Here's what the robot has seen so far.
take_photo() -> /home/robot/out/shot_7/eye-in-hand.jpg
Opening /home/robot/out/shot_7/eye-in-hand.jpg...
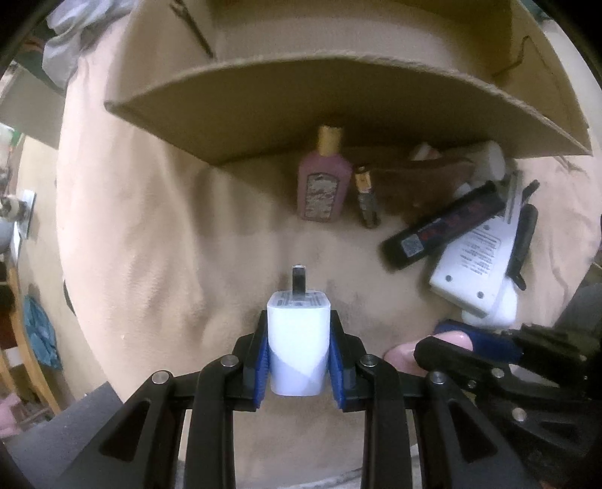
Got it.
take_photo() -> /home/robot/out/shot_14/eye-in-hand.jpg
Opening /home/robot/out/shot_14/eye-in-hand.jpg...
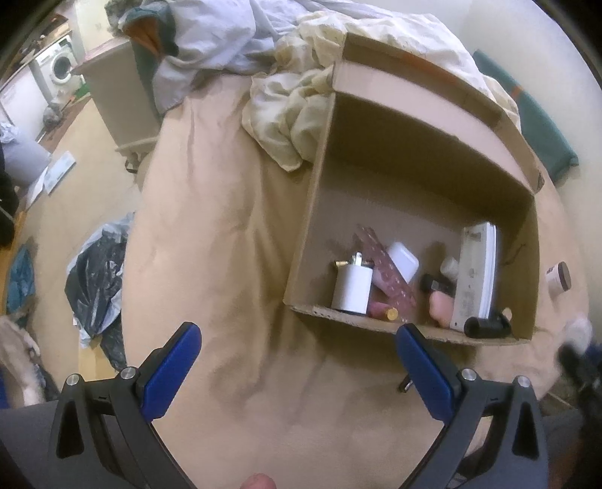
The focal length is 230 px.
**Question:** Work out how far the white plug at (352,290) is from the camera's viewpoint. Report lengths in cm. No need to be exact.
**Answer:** I'd estimate 20 centimeters.

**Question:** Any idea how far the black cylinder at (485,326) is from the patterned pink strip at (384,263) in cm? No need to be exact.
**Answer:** Just about 12 centimeters.

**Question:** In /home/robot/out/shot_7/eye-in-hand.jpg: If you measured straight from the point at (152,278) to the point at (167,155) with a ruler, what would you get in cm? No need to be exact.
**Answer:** Somewhere around 9 centimeters.

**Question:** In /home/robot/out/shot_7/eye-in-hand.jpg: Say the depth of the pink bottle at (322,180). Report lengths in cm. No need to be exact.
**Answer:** Its depth is about 11 centimeters.

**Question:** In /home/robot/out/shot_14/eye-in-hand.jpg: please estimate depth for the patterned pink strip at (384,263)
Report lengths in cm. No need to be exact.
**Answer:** 22 centimeters from the camera.

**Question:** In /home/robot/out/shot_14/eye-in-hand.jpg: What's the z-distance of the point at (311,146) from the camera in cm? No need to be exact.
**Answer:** 25 centimeters, roughly.

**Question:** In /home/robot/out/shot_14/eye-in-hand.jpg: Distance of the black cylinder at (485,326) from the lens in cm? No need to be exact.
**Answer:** The camera is 16 centimeters from the black cylinder at (485,326).

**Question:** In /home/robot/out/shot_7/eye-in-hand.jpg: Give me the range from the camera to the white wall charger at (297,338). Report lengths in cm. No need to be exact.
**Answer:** Looks like 9 centimeters.

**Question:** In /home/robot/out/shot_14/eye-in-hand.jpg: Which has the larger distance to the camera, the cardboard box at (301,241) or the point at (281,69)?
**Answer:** It would be the point at (281,69).

